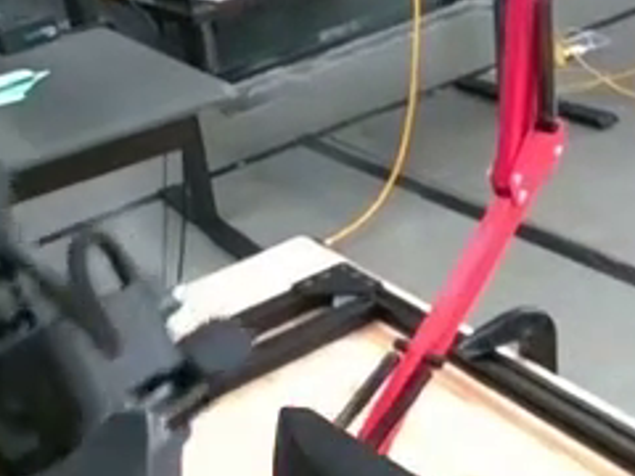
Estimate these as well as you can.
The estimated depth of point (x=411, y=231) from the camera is 9.3 ft.
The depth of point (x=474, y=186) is 10.1 ft.
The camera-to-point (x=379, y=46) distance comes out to 15.3 ft.
